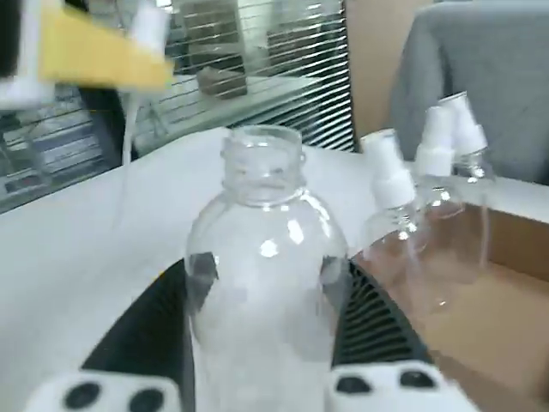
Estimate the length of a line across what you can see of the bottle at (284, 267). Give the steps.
Real size ~ 4.5 cm
Edges: (187, 272), (347, 265)
Size in the image = sqrt((347 - 187)**2 + (272 - 265)**2) = 160 px
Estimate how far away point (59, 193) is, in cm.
52.0
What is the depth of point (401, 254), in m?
0.23
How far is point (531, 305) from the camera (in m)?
0.27
